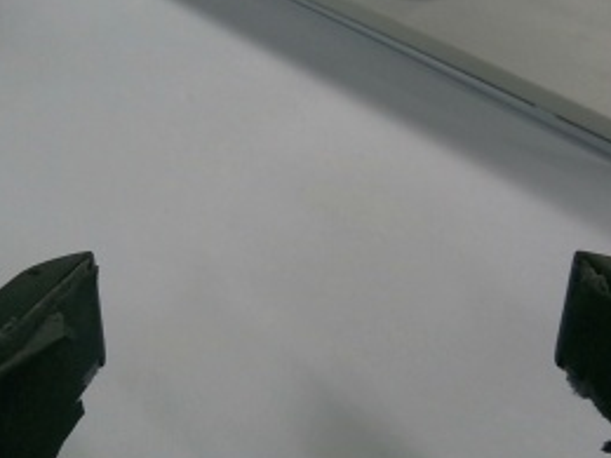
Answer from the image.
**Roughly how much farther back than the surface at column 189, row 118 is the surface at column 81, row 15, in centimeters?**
5.4 cm

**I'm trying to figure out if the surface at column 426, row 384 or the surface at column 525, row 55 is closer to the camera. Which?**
the surface at column 426, row 384

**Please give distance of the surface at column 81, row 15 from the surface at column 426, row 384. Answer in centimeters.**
27.3 cm

